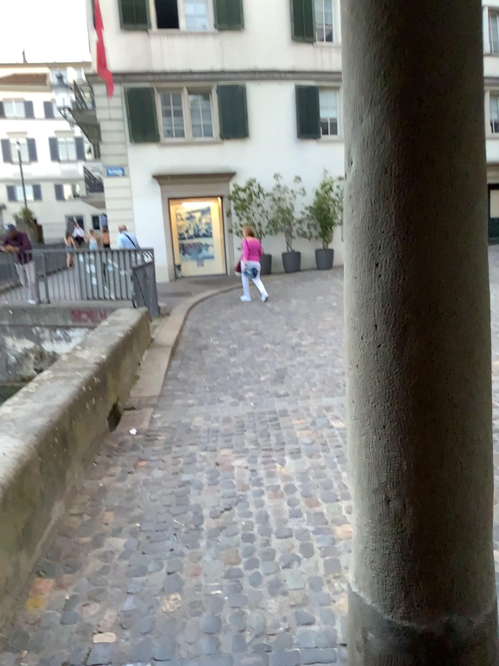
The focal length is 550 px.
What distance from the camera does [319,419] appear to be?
428 cm

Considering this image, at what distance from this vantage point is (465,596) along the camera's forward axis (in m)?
1.45

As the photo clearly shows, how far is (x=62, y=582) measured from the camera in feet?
8.15

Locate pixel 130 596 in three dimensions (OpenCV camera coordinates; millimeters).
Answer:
(-506, 1152, 2350)

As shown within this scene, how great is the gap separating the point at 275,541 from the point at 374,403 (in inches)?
59.8

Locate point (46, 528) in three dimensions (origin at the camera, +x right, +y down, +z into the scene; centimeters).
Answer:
(-103, 104, 282)

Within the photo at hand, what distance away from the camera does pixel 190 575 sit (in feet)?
8.05

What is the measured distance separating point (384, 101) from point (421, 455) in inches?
33.9

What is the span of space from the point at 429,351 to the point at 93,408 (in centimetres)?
333

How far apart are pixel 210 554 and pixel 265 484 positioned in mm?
771

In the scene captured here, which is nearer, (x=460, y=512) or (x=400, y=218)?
(x=400, y=218)

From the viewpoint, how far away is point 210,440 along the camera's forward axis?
4137mm

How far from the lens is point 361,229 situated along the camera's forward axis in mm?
1385

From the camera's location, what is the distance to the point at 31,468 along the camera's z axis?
2.63m

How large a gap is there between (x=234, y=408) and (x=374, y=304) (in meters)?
3.45

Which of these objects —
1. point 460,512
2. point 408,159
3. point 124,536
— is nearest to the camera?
point 408,159

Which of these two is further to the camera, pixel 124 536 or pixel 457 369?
pixel 124 536

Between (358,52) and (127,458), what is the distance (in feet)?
10.7

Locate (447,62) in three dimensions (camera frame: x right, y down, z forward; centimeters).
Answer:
(45, -59, 124)

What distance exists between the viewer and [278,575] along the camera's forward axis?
240 cm

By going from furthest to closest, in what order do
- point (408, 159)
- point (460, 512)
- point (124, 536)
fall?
point (124, 536)
point (460, 512)
point (408, 159)

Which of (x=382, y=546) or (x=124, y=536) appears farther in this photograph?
(x=124, y=536)

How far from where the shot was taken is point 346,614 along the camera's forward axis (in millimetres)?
1756
